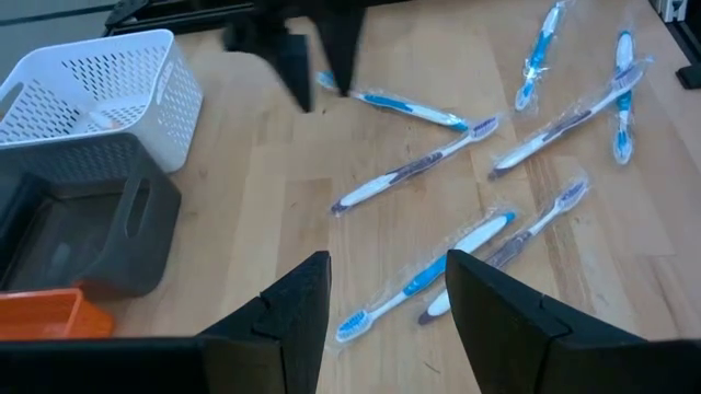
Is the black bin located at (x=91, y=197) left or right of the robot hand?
Left.
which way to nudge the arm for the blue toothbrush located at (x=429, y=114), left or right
Right.
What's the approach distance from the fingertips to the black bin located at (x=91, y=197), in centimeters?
28.0 cm.
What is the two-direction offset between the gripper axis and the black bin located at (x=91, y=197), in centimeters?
Left: 31.0 cm, down: 7.8 cm.
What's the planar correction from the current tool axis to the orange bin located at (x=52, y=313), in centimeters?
Left: 27.3 cm, down: 14.1 cm.
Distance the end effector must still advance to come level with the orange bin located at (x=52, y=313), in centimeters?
15.5 cm.
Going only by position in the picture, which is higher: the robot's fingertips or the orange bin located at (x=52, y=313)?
The robot's fingertips.
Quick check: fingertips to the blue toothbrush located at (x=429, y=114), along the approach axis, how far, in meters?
0.283 m.
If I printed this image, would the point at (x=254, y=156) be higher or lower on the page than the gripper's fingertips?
Higher.
